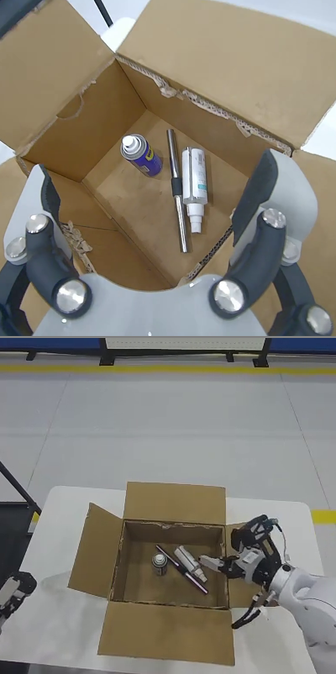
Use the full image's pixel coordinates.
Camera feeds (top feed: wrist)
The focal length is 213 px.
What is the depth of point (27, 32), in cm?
30.2
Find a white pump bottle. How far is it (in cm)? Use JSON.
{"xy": [195, 183], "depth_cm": 33.4}
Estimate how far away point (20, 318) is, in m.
0.065
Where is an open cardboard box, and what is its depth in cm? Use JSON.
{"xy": [237, 56], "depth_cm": 24.9}
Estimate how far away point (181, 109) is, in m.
0.330
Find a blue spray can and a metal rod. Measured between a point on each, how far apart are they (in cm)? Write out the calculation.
Blue spray can: at (142, 156), depth ≈ 32.3 cm
Metal rod: at (177, 192), depth ≈ 35.7 cm
Difference across the image ≈ 8.4 cm
Depth difference = 35.7 - 32.3 = 3.4 cm
Distance = √(difference across the image² + depth difference²) = √(8.4² + 3.4²) = 9.1 cm
